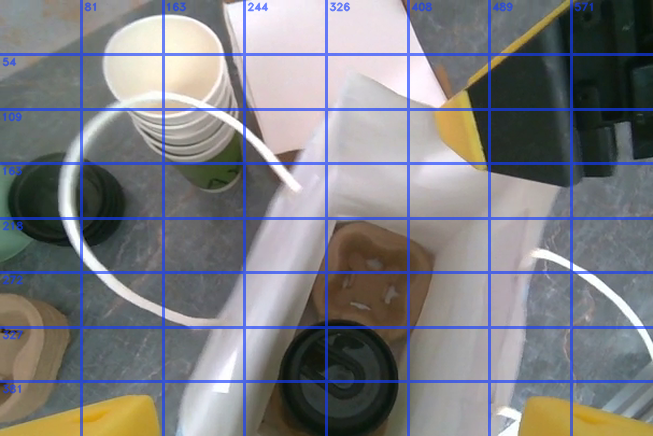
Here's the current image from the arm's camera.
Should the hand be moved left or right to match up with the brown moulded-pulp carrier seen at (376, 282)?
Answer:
Should be right.
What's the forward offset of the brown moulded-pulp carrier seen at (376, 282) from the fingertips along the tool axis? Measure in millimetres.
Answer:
321 mm from the fingertips.
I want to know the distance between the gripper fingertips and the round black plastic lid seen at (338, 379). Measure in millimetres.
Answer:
Estimated at 219 mm.
